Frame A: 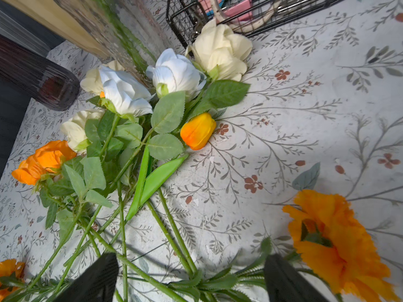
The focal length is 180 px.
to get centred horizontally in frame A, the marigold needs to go left.
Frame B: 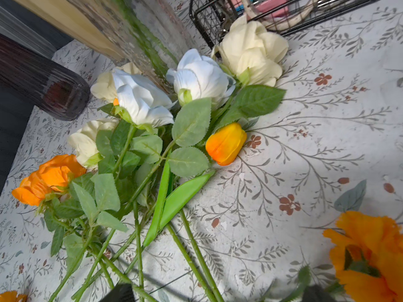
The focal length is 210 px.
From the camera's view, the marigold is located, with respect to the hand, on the right.
